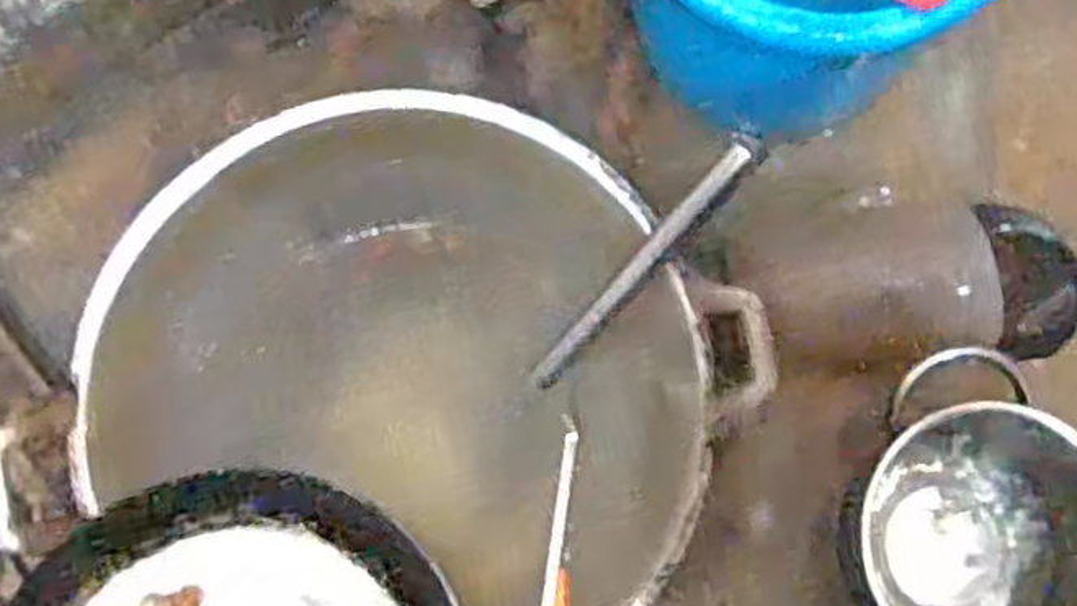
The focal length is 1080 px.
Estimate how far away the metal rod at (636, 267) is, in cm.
71.5
